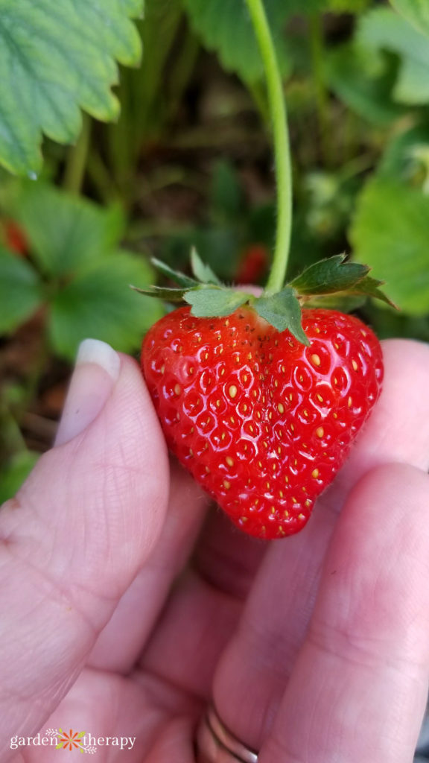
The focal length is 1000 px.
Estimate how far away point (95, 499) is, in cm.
13.7
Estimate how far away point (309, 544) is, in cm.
16.7
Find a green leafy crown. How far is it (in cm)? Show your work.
Location: (271, 306)
Edge pixels: (135, 290), (388, 296)
Span in the image = √((388 - 135)² + (296 - 290)²) = 253 px
True span ≈ 3.4 cm
Depth = focal length × true span / span in the image = 1000 × 3.4 / 253 = 13.4 cm
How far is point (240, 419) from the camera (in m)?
0.138
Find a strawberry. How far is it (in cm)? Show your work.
Location: (261, 407)
Edge pixels: (142, 357), (350, 444)
Span in the image = √((350 - 142)² + (444 - 357)²) = 225 px
True span ≈ 3.2 cm
Depth = focal length × true span / span in the image = 1000 × 3.2 / 225 = 14.2 cm
